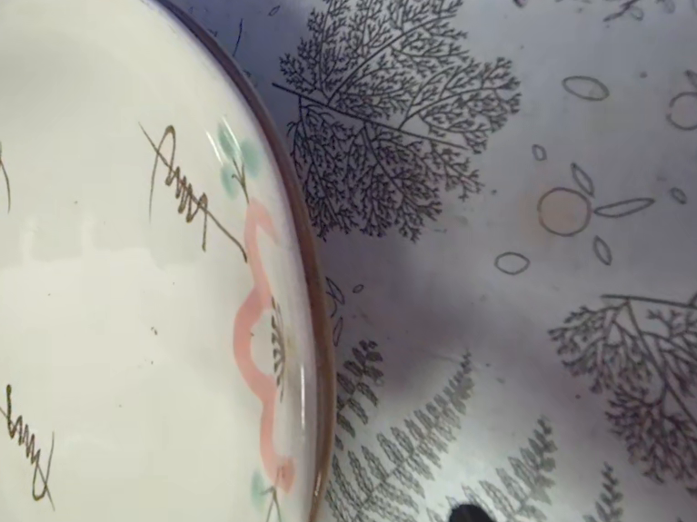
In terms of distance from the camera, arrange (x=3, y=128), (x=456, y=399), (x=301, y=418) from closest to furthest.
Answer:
(x=301, y=418) → (x=456, y=399) → (x=3, y=128)

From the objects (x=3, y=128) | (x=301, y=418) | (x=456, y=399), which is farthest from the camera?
(x=3, y=128)

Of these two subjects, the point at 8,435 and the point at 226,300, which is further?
the point at 8,435

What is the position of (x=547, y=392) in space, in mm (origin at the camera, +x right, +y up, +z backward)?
(37, -24, -138)

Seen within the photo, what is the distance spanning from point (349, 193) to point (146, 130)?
0.186 ft

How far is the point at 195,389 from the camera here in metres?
0.157

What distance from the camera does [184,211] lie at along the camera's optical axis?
6.06 inches

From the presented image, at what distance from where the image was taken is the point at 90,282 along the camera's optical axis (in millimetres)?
176

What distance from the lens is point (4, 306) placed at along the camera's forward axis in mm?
197

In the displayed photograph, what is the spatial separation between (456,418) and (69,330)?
0.379ft

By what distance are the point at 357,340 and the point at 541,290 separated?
0.043 m

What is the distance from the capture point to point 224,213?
0.475 ft

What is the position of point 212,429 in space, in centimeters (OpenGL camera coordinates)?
(-3.6, -3.9, -15.5)

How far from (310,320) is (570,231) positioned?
53 mm

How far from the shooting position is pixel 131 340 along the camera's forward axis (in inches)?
6.63

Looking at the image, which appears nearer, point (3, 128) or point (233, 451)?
point (233, 451)

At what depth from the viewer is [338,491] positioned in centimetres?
16.1

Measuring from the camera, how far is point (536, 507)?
0.463ft

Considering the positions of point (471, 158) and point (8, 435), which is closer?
point (471, 158)

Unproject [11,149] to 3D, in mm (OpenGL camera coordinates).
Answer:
(-115, 35, -188)

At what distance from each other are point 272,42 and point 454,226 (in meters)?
0.066

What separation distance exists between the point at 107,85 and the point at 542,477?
137mm

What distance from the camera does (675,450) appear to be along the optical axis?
12.9 centimetres
